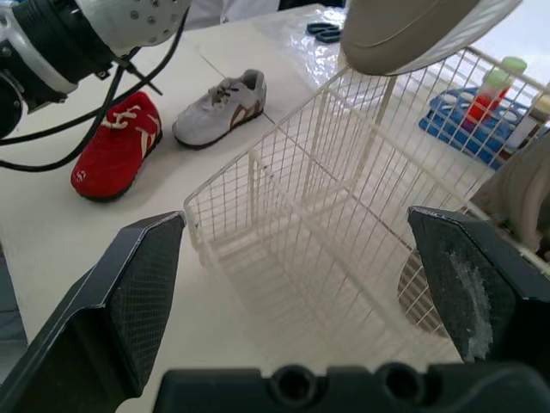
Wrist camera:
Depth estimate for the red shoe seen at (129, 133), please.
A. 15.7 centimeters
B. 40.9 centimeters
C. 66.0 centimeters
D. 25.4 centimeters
B
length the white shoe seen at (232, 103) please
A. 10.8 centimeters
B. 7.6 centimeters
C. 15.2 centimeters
C
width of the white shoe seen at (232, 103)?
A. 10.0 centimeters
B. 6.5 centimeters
B
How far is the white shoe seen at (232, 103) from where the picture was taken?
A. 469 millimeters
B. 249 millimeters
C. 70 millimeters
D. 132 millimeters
A
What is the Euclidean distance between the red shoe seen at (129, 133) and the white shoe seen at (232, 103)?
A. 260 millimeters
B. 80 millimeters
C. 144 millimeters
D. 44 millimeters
C
